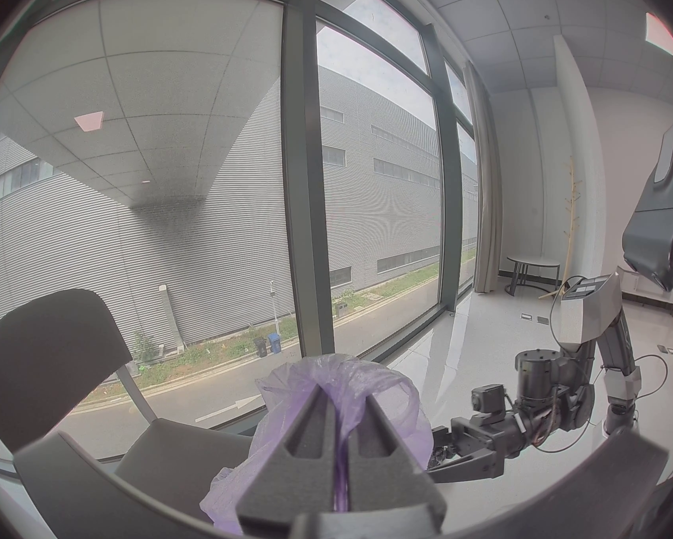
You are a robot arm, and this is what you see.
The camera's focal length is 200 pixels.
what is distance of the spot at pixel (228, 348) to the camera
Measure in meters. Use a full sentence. The picture puts the spot at pixel (228, 348) at a depth of 0.713 meters.
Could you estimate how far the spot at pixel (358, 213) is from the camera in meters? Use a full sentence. The range from the camera to the spot at pixel (358, 213) is 1.028 meters.
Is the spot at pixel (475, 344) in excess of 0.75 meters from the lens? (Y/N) Y
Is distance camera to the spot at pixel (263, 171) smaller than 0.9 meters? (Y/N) Y
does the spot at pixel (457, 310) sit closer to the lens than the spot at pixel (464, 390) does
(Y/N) N
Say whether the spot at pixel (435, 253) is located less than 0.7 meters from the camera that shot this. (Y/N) N
